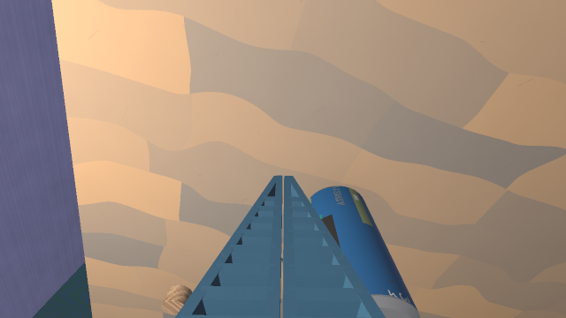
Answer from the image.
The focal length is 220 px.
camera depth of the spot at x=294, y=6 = 16.5 centimetres
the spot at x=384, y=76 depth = 18.5 centimetres
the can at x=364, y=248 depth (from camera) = 15.9 centimetres
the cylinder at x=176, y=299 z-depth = 30.1 centimetres
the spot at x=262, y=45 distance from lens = 17.7 centimetres
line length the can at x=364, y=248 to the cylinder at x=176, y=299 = 27.7 centimetres
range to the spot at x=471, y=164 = 22.0 centimetres
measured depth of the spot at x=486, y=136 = 20.6 centimetres
